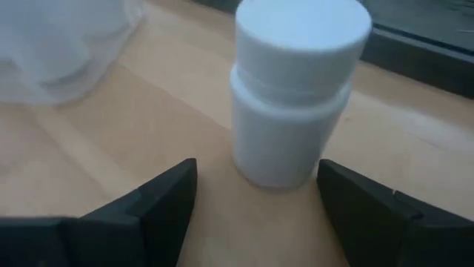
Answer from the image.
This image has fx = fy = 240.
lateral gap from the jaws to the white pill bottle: Right 0.7 cm.
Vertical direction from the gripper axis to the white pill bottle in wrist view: Up.
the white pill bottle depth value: 6.5 cm.
